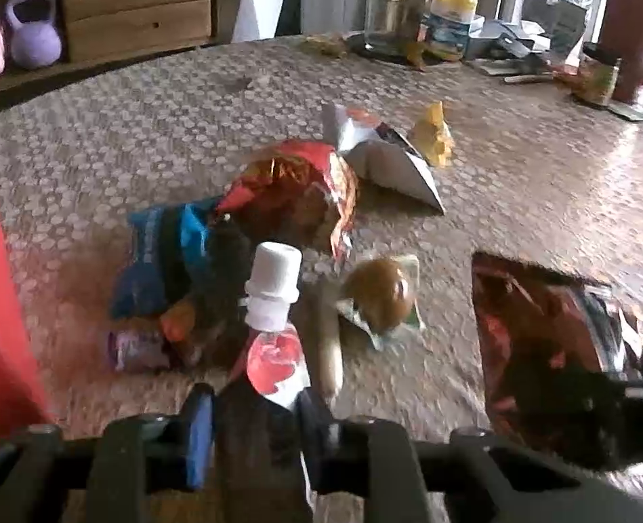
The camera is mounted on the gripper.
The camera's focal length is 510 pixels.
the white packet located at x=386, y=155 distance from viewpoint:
369 millimetres
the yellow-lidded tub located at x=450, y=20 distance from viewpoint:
636 millimetres
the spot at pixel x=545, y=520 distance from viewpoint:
64 millimetres
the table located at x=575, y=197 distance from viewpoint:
445 millimetres
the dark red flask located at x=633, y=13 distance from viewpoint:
609 millimetres
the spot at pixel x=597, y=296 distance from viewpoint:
193 millimetres
